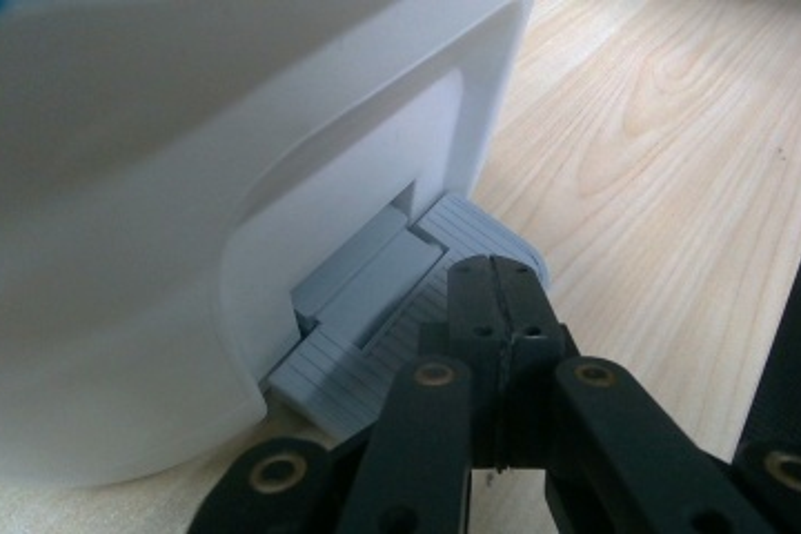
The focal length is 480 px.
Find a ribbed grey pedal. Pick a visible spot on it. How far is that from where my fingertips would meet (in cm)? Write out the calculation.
Where the fingertips would meet: pixel (481, 299), depth ~ 11.4 cm
Ribbed grey pedal: pixel (334, 374), depth ~ 9.4 cm
Ahead = object depth - fingertip depth = 9.4 - 11.4 = -2.0 cm
Right of the fingertips ~ -3.0 cm
Down from the fingertips ~ 1.3 cm
Straight-line distance = sqrt(ahead**2 + right**2 + down**2) = sqrt((-2.0)**2 + (-3.0)**2 + 1.3**2) = 3.8 cm
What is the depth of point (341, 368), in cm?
9.4
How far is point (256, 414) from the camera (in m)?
0.107
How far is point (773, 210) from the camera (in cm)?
17.6
